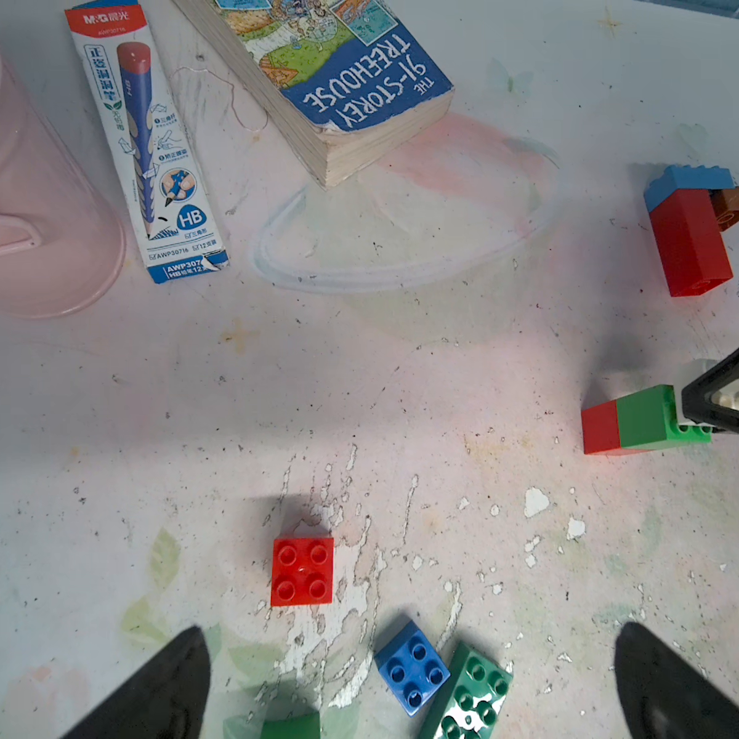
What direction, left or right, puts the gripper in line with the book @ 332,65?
Left

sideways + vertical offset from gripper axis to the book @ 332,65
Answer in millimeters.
Left by 56 millimeters, then up by 151 millimeters

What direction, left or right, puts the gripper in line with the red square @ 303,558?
Left

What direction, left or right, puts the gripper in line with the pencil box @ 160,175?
Left

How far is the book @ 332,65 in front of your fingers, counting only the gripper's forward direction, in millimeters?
302 millimeters

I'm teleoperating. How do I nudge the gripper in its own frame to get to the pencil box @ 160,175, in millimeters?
Left by 163 millimeters, then up by 86 millimeters, then forward by 238 millimeters

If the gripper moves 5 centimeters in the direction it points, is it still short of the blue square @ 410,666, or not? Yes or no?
Yes

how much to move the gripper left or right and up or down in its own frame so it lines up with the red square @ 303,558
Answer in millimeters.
Left by 58 millimeters, then down by 85 millimeters

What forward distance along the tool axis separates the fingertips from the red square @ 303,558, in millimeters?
99 millimeters

